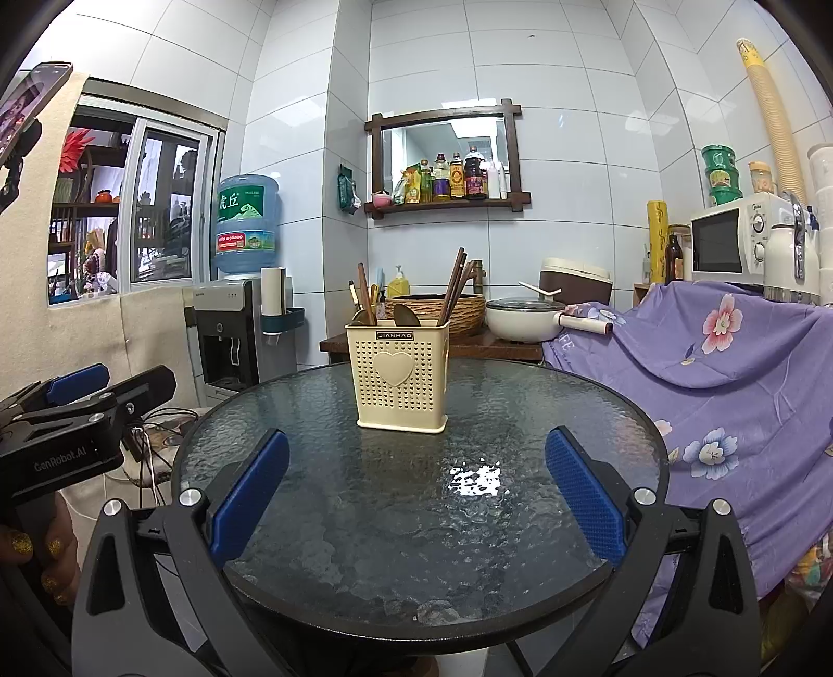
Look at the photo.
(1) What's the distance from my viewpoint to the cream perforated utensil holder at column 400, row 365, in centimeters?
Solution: 43.7
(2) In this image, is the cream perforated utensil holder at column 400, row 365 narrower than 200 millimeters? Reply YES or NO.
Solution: YES
